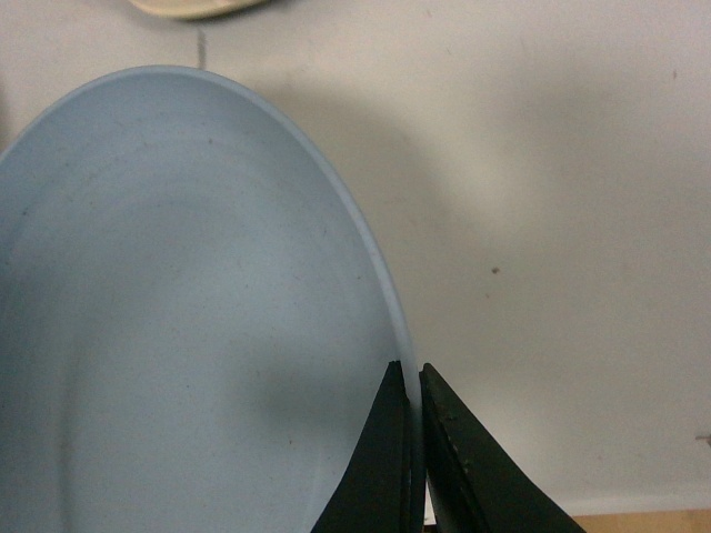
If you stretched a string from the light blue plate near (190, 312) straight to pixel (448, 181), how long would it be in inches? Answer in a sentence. The actual distance between the light blue plate near (190, 312) and pixel (448, 181) is close to 4.3 in.
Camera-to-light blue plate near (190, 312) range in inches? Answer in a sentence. The light blue plate near (190, 312) has a depth from the camera of 5.9 in.
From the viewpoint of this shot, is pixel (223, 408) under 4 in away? no
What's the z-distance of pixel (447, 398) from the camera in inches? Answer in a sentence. Along the camera's viewing axis, pixel (447, 398) is 3.3 in out.
